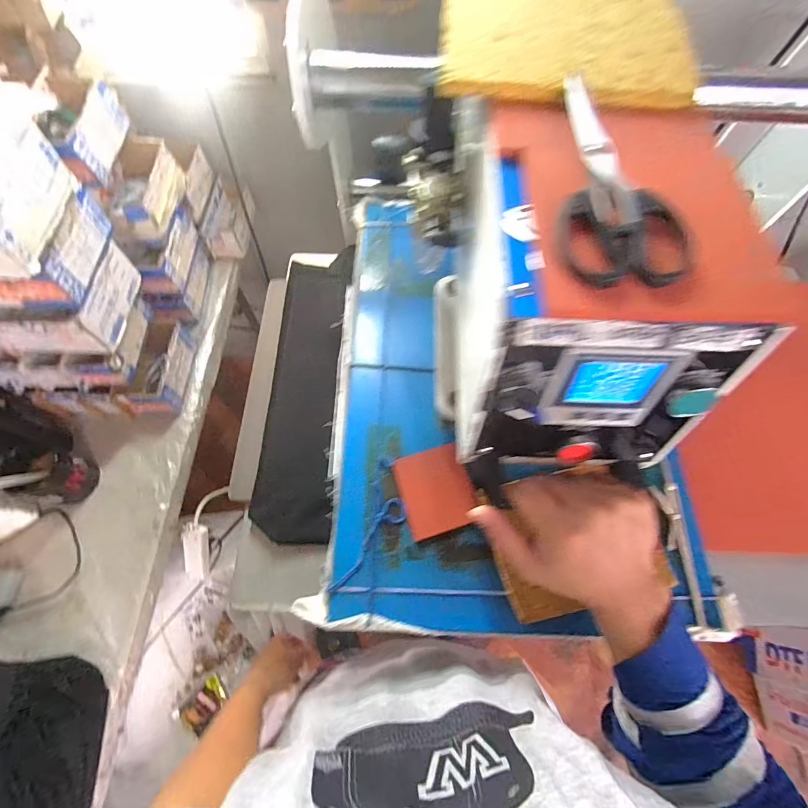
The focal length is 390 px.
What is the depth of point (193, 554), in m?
0.734
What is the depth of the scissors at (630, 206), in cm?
23.4
